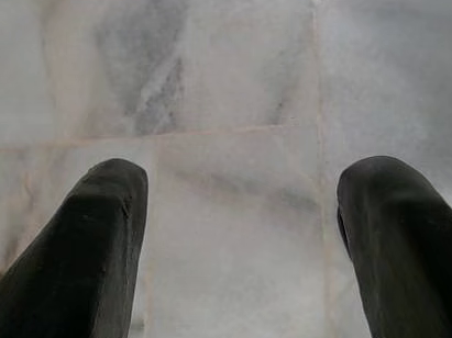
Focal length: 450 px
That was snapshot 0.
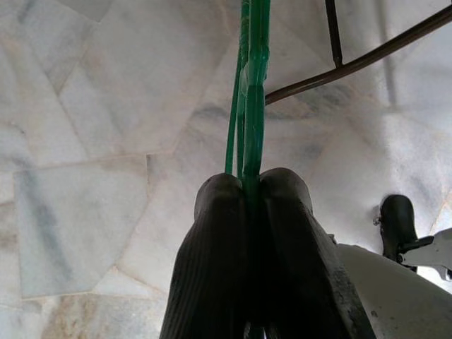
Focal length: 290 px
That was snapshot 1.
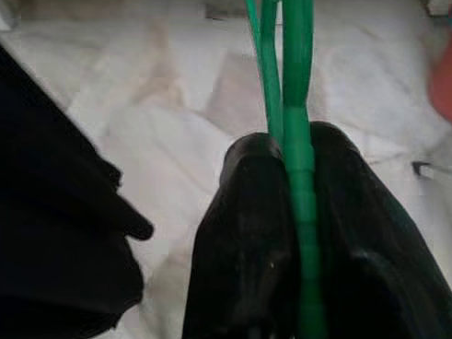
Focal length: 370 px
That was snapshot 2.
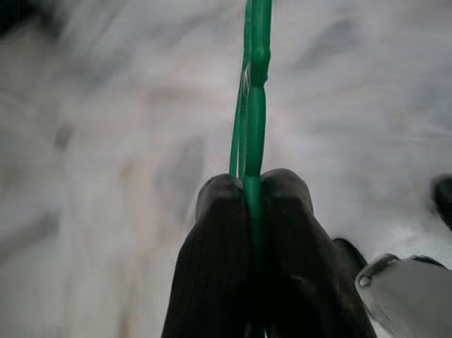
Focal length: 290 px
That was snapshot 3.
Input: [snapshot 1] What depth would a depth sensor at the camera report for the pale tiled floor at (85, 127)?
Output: Roughly 712 mm from the viewpoint.
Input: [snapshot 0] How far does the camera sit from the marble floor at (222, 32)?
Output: It's about 668 mm away.
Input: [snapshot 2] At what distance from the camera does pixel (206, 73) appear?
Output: The depth is 905 mm.
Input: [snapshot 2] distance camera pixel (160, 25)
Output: Around 967 mm.
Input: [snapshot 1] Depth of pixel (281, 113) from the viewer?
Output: The depth is 664 mm.
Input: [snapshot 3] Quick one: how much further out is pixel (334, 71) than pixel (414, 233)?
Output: 162 mm behind.
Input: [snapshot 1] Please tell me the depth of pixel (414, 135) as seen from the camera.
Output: About 645 mm from the camera.
